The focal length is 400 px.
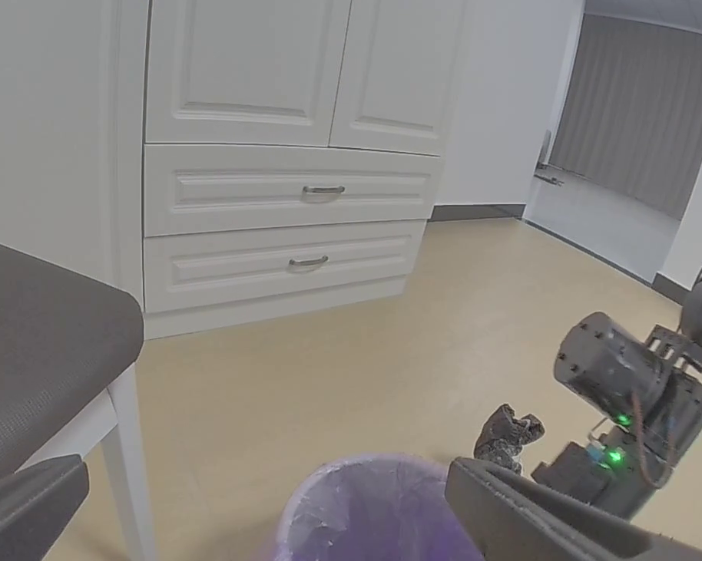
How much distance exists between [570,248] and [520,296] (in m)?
1.040

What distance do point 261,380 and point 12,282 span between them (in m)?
0.637

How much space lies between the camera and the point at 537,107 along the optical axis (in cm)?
219.2

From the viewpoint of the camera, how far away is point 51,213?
557 mm

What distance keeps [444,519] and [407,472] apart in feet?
0.207

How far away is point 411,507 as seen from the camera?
0.399 m

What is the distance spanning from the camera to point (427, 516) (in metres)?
0.391

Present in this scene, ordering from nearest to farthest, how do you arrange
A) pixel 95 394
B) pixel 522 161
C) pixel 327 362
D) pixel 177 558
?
pixel 95 394
pixel 177 558
pixel 327 362
pixel 522 161

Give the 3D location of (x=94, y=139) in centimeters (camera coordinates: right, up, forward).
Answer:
(-42.0, 24.0, 54.9)

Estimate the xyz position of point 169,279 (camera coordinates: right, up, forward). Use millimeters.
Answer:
(-375, 1, 768)

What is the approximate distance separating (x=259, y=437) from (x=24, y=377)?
574 mm

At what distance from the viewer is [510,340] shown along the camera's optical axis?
1192 mm

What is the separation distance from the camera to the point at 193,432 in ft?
2.102

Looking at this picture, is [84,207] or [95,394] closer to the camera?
[95,394]

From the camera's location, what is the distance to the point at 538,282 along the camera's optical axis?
1.668m

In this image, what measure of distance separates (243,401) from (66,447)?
0.563 m

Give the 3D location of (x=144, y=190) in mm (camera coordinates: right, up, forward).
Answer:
(-370, 165, 644)

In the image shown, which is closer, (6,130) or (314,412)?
(6,130)

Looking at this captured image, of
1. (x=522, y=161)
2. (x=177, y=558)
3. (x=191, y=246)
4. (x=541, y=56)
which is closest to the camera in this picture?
(x=177, y=558)

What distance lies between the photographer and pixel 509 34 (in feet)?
5.799

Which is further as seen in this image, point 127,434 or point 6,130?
point 6,130

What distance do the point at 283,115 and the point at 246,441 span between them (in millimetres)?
627

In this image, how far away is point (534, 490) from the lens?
73 millimetres
